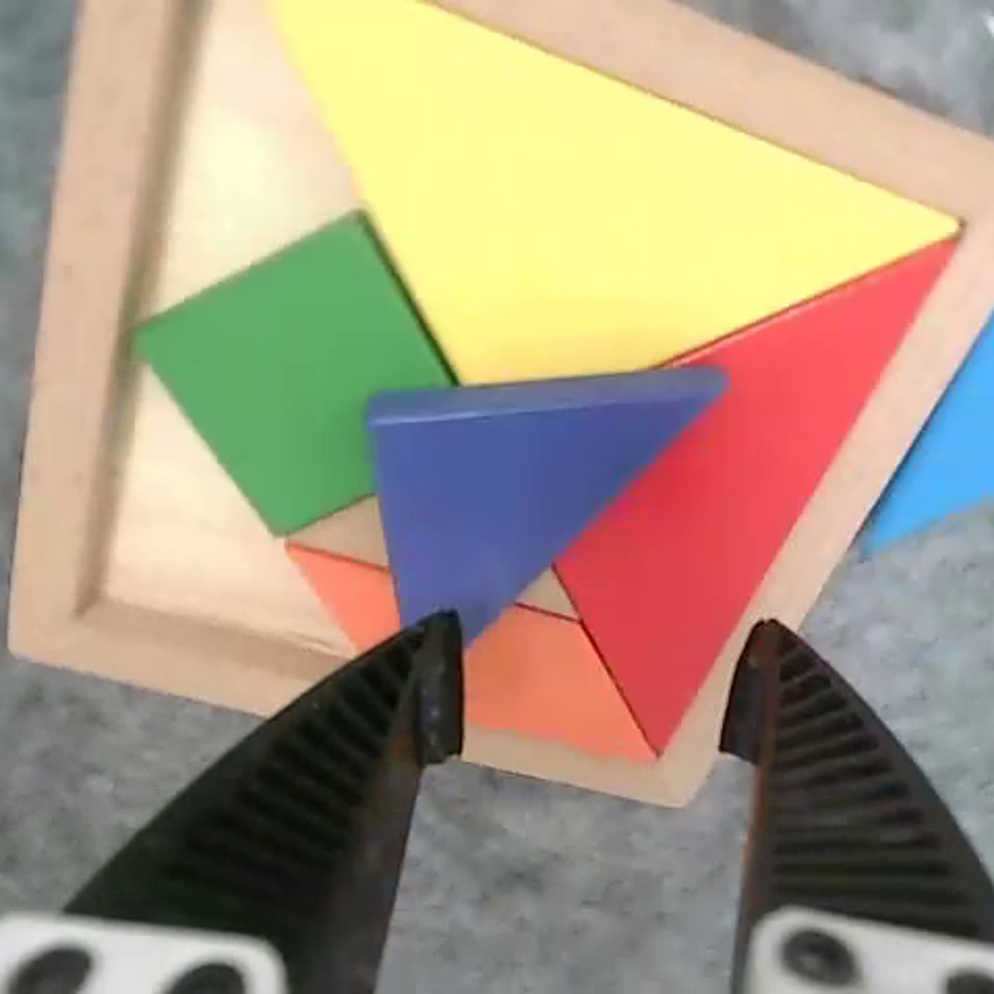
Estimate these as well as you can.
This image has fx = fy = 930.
Is the green square less than 1.6 centimetres wide? (yes/no)
No.
Horizontally in the photo, is the path from the square wooden tray @ <96, 309> to the dark blue triangle @ <495, 475> to the right or to the left?
Right.
Would a person carrying the large yellow triangle @ <578, 206> over to the square wooden tray @ <96, 309> have to move it toward the right or the left side of the photo?
Left.
Given that the red triangle @ <744, 498> won't move, must the large yellow triangle @ <578, 206> go left or right to reach it?
Right.
Given the location of the large yellow triangle @ <578, 206>, what camera-frame translation (left/right, up/down, forward/back) would bring the green square @ <278, 384> to it?
4.3 centimetres to the right / 2.2 centimetres up / 1.0 centimetres back.
To put the square wooden tray @ <96, 309> at the dark blue triangle @ <495, 475>, which way in the frame must it move? Answer with up or down.
Down.
